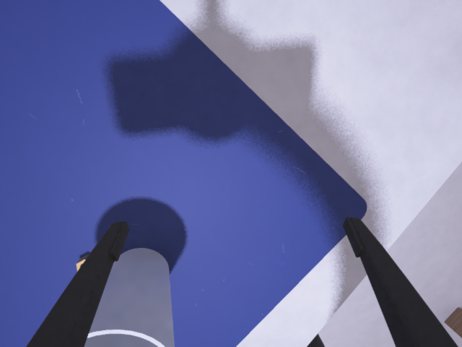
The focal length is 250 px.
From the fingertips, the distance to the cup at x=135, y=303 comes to 11 centimeters.
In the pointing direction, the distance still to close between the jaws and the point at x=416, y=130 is 15 centimeters.
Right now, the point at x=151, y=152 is 14 centimeters from the gripper tips.
